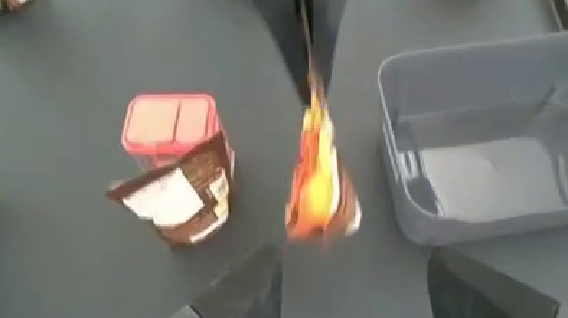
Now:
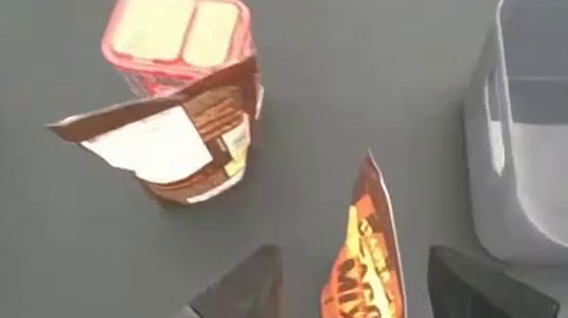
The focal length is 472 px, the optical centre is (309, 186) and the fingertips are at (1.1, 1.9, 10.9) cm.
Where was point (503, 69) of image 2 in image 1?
[387, 117]
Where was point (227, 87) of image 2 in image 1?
[207, 151]
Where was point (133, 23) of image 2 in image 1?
[140, 121]
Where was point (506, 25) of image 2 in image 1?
[388, 86]
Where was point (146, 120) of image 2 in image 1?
[159, 180]
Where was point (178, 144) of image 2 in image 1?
[180, 195]
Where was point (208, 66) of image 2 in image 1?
[192, 142]
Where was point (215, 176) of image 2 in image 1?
[207, 217]
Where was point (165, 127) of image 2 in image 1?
[170, 184]
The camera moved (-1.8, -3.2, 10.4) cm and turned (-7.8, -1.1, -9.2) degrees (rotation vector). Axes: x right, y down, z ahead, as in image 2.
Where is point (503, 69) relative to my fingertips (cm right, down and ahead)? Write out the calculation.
In image 1: (387, 117)
Lens distortion: small
With the camera's turn undone = (387, 117) rotated by (7.8, 1.1, 9.2) degrees = (414, 64)
Shift in x = 414 - 503 = -89 px
Pixels from centre = 414 - 309 = 105 px
Depth = (focal length * move right - pixels from centre * move ahead) / shift = (472 * (-1.8) - 105 * 10.4) / (-89) = (-849.6 - 1092) / (-89) = -1941.6 / (-89) = 21.8 cm
Right of the camera = (x - centre x) * depth / focal length = (503 - 309) * 21.8 / 472 = 9.0 cm
Down from the camera = (y - centre y) * depth / focal length = (69 - 186) * 21.8 / 472 = -5.4 cm
From the fingertips = (right, down, depth) - fingertips = (9.0, -5.4, 21.8) - (1.1, 1.9, 10.9) = (7.9, -7.3, 10.9) cm
Between the fingers? no
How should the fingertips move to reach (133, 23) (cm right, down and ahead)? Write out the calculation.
In image 1: (140, 121)
Lens distortion: small
With the camera's turn undone = (140, 121) rotated by (7.8, 1.1, 9.2) degrees = (163, 28)
Shift in x = 163 - 133 = 30 px
Pixels from centre = 163 - 309 = -146 px
Depth = (focal length * move right - pixels from centre * move ahead) / shift = (472 * (-1.8) - (-146) * 10.4) / 30 = (-849.6 - (-1518.4)) / 30 = 668.8 / 30 = 22.3 cm
Right of the camera = (x - centre x) * depth / focal length = (133 - 309) * 22.3 / 472 = -8.3 cm
Down from the camera = (y - centre y) * depth / focal length = (23 - 186) * 22.3 / 472 = -7.7 cm
From the fingertips = (right, down, depth) - fingertips = (-8.3, -7.7, 22.3) - (1.1, 1.9, 10.9) = (-9.4, -9.6, 11.4) cm
Between the fingers? no
